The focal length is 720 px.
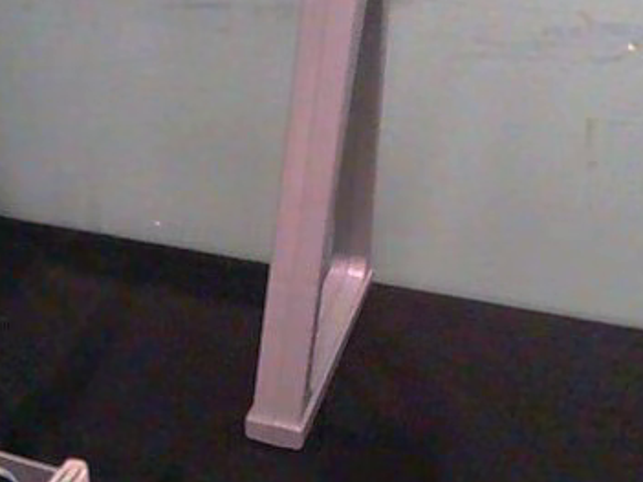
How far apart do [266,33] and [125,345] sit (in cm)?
19.5

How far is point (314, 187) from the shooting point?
28.2 cm

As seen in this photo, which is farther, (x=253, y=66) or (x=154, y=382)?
(x=253, y=66)

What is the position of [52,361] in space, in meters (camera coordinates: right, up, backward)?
(-0.132, -0.059, -0.343)

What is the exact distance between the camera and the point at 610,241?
0.419 meters

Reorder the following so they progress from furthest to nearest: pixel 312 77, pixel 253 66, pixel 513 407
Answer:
pixel 253 66 → pixel 513 407 → pixel 312 77

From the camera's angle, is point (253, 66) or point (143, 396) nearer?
point (143, 396)

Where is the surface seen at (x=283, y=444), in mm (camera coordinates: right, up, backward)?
(-16, -87, -300)

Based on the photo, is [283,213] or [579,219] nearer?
[283,213]

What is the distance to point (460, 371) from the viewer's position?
369 millimetres

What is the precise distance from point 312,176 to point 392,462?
124 mm

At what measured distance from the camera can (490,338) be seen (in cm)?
40.3

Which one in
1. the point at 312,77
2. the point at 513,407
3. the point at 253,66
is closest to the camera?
the point at 312,77

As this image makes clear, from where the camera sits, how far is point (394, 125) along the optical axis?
0.423 m

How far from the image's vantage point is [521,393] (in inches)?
14.04

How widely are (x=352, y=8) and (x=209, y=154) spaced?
0.686 ft

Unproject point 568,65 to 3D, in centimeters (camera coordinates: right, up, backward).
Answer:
(12.8, 9.1, -39.4)

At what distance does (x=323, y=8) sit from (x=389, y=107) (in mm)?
154

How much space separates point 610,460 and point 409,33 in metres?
0.239

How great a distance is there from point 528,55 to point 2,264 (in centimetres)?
32.7

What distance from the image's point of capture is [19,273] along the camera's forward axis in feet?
1.393

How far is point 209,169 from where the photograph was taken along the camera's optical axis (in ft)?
1.518

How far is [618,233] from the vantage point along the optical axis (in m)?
0.416
